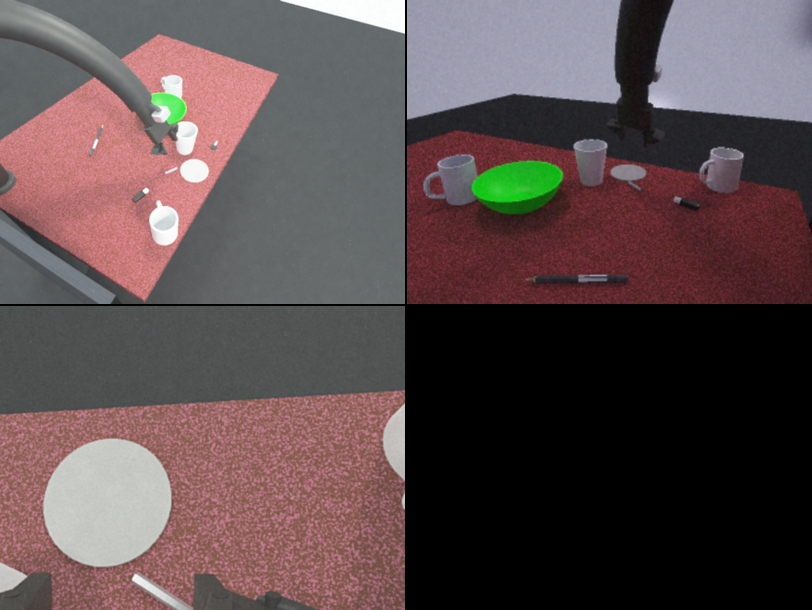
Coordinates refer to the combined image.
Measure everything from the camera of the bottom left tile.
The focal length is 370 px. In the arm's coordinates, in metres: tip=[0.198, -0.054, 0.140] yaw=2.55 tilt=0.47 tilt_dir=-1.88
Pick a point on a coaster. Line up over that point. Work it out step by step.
Coaster: pixel (107, 503)
Where the gripper would land: (160, 601)
Gap right in the image ~ -0.038 m
Gap up in the image ~ 0.066 m
Image right, in the arm's axes = (cos(yaw), sin(yaw)) = (cos(2.55), sin(2.55)) = (-0.830, 0.558)
Image up, in the arm's axes = (-sin(yaw), cos(yaw)) = (-0.558, -0.830)
Move = gap right * image right + gap up * image up = -0.038 * (-0.830, 0.558) + 0.066 * (-0.558, -0.830) = (-0.005, -0.076) m
New position = tip + move = (0.198, -0.054) + (-0.005, -0.076) = (0.193, -0.130) m
Length of the move = sqrt((-0.005)**2 + (-0.076)**2) = 0.076 m
Lined up to begin with (within 0.02 m)? 0.076 >= 0.02, so no
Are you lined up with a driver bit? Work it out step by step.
Driver bit: pixel (163, 596)
Where the gripper would land: (160, 601)
Gap right in the image ~ 0.003 m
Gap up in the image ~ 0.003 m
Image right, in the arm's axes = (cos(yaw), sin(yaw)) = (cos(2.55), sin(2.55)) = (-0.830, 0.558)
Image up, in the arm's axes = (-sin(yaw), cos(yaw)) = (-0.558, -0.830)
Move = gap right * image right + gap up * image up = 0.003 * (-0.830, 0.558) + 0.003 * (-0.558, -0.830) = (-0.004, -0.001) m
New position = tip + move = (0.198, -0.054) + (-0.004, -0.001) = (0.194, -0.055) m
Length of the move = sqrt((-0.004)**2 + (-0.001)**2) = 0.004 m
Lined up (within 0.02 m)? 0.004 < 0.02, so yes
